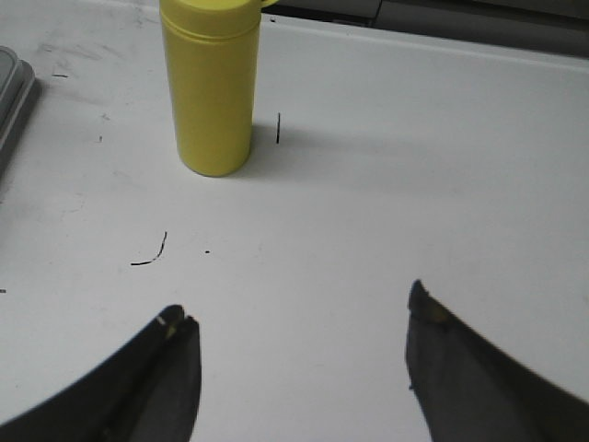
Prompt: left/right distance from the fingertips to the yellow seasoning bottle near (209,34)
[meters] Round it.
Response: left: 0.05

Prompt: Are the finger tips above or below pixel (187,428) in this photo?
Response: above

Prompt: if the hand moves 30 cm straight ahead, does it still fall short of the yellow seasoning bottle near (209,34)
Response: nope

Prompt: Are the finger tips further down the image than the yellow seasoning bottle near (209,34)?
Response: yep

